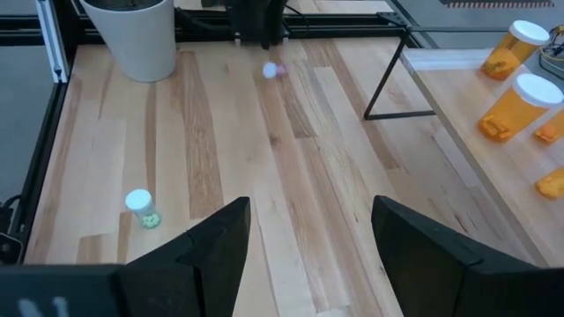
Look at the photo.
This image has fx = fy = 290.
Side of the white pot at pixel <136, 31> with respect to the end effector: left or right?
1) right 2) left

2

If I want the fingers aimed exactly at the orange bottle at pixel <525, 36>, how do I shift them without going forward?
1) 28.9cm right, then 7.6cm up 2) 28.9cm left, then 7.6cm up 3) 28.9cm right, then 7.6cm down 4) 28.9cm left, then 7.6cm down

1

on the wrist cam picture how far up or down is the white pot at pixel <136, 31> from where the fingers aim
1) 8.7cm up 2) 8.7cm down

1

Project the fingertip-to-white pot at pixel <136, 31> vector onto the approach axis: how long is it?
1) 79.8cm 2) 36.7cm

2

Teleop check — nudging the hand 10cm forward, would it still be short of the orange bottle at pixel <525, 36>?
1) No 2) Yes

2

